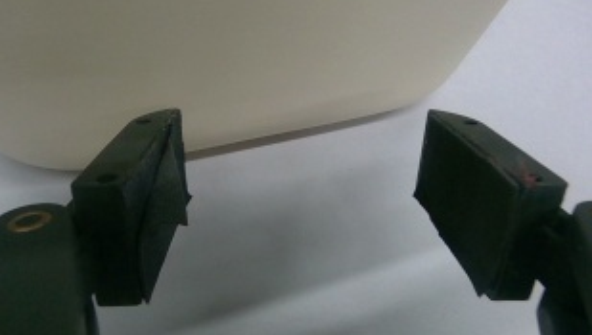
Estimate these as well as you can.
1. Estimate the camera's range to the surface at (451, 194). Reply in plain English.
Depth: 3.8 inches.
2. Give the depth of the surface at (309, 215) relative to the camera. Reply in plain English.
The camera is 5.3 inches from the surface at (309, 215).
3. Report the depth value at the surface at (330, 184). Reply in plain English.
Its depth is about 5.6 inches.
